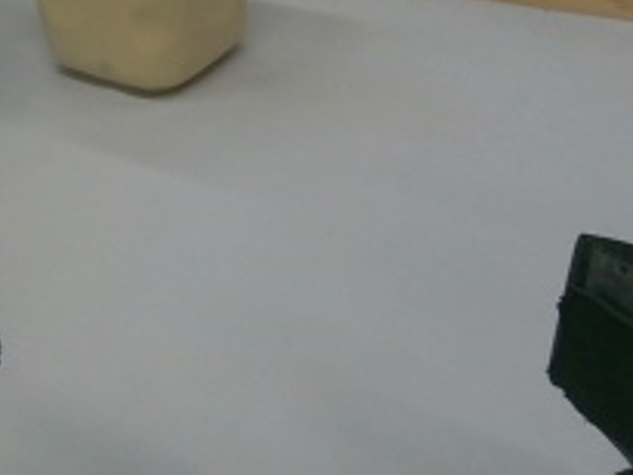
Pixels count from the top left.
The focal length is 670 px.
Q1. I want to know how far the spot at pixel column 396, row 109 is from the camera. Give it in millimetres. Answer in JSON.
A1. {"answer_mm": 307}

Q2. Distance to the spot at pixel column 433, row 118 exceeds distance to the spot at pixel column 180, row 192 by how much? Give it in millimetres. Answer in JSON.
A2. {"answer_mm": 52}

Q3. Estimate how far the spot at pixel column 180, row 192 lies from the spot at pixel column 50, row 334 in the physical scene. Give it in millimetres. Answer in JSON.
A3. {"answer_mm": 79}

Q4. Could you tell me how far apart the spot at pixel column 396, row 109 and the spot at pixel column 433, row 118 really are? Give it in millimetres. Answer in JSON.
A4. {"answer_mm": 17}

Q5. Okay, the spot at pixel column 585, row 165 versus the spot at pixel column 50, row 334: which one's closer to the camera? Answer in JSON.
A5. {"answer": "spot at pixel column 50, row 334"}

